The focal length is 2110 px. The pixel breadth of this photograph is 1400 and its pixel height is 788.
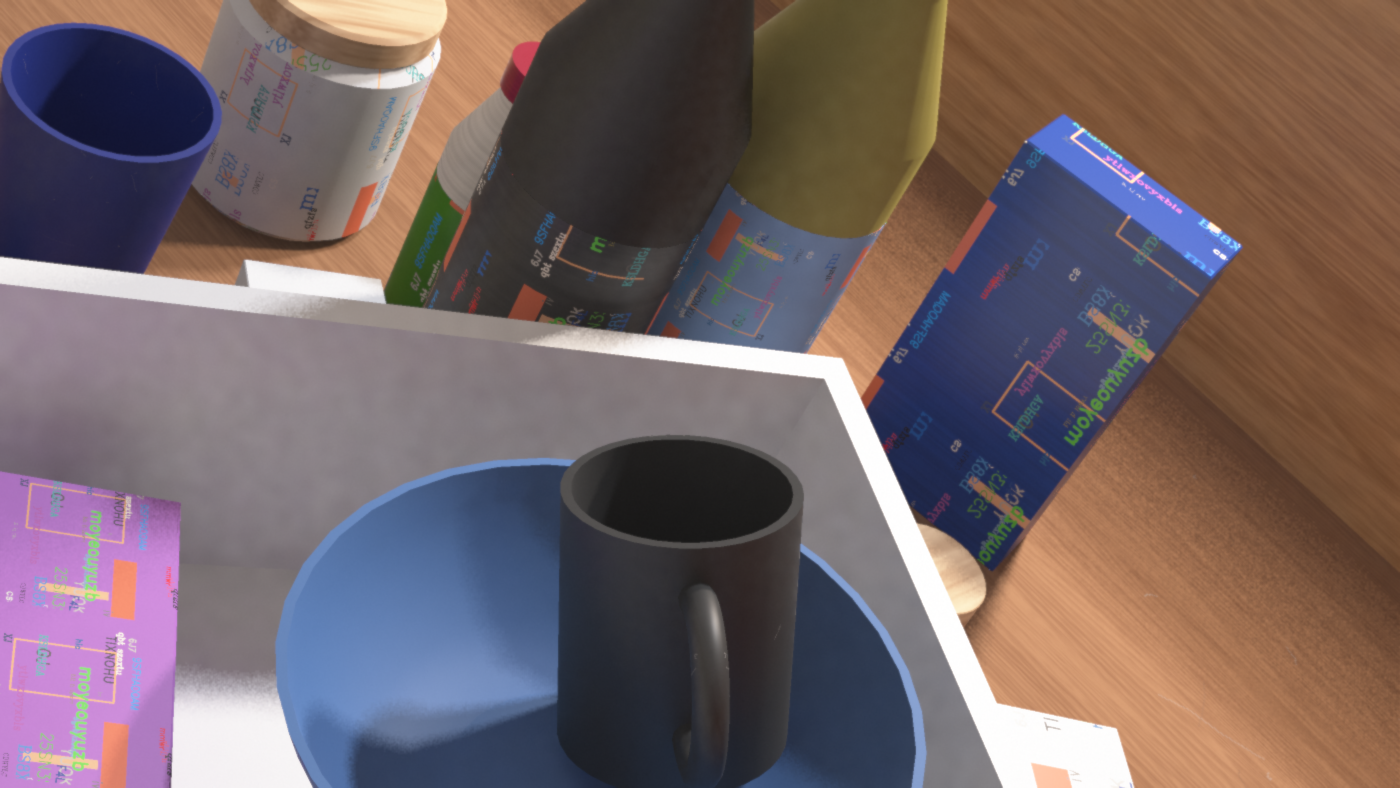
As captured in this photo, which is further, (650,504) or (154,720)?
(650,504)

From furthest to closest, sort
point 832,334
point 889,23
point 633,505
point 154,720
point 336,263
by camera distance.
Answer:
point 832,334
point 336,263
point 889,23
point 633,505
point 154,720

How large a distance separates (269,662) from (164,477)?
0.07 m

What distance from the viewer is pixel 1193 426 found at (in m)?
1.04

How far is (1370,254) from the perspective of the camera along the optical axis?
0.99m

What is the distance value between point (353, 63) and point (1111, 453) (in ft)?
1.34

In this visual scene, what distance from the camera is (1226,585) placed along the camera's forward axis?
3.148 ft

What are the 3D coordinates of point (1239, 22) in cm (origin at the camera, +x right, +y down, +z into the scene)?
(25.7, -17.7, 100.6)

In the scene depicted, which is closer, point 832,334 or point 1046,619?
point 1046,619

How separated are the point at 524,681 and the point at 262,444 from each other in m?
0.12

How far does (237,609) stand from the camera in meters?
0.71

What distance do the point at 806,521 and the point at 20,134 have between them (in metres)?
0.30

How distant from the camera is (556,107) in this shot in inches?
26.46

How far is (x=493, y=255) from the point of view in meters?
0.71

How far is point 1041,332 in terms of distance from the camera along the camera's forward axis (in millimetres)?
839

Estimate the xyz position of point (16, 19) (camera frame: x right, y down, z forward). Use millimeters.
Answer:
(-289, -158, 893)

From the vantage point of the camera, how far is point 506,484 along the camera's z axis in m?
0.65
